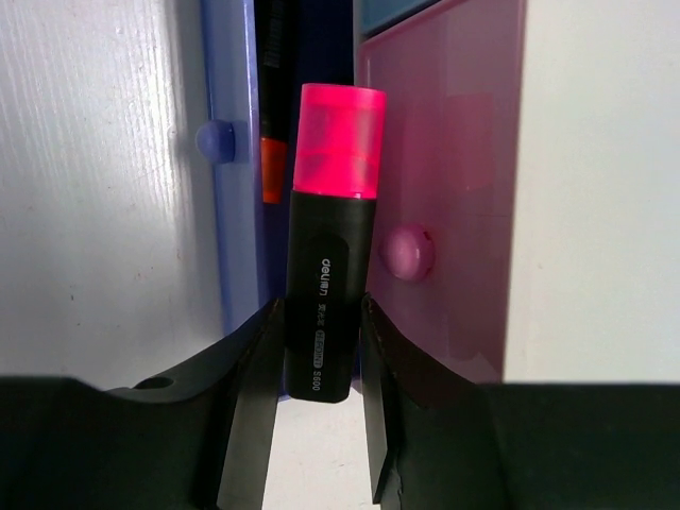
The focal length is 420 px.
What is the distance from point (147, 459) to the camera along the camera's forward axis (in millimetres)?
52

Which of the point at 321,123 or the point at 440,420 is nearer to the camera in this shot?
the point at 440,420

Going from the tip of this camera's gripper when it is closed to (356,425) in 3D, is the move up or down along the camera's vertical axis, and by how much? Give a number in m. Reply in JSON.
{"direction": "down", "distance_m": 0.102}

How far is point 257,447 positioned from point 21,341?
0.16 meters

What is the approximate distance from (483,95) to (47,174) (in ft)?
0.62

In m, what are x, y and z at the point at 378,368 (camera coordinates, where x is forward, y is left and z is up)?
(0.089, -0.008, -0.023)

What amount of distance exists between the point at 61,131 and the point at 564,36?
0.659ft

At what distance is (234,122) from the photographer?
17.3 centimetres

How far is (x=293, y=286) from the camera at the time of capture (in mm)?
134

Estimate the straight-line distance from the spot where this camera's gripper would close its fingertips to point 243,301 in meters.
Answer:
0.06

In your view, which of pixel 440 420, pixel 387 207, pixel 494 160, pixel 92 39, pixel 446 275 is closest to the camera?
pixel 440 420

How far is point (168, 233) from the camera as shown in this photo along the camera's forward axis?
0.22 meters

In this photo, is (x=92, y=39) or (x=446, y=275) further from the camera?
(x=92, y=39)

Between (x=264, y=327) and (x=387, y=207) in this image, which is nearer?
(x=264, y=327)

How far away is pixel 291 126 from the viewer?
23.2cm

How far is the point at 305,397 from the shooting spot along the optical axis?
0.472 ft

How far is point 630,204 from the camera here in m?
0.13

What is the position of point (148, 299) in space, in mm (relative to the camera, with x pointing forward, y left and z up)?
(217, 101, -20)

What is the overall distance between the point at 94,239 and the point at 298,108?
0.412 feet

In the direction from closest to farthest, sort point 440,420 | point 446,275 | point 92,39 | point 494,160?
point 440,420 → point 494,160 → point 446,275 → point 92,39

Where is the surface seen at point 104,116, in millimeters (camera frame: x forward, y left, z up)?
(193, 110, 68)

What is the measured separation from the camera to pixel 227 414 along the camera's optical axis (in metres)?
0.07

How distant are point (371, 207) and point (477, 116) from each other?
0.04m

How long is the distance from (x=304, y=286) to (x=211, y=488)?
0.07 metres

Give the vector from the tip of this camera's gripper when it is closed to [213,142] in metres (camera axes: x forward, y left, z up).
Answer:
(0.027, 0.048, 0.067)

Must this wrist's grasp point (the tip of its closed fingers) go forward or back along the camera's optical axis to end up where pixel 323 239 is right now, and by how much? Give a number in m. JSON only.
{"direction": "back", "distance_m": 0.021}

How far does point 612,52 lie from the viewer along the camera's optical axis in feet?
0.37
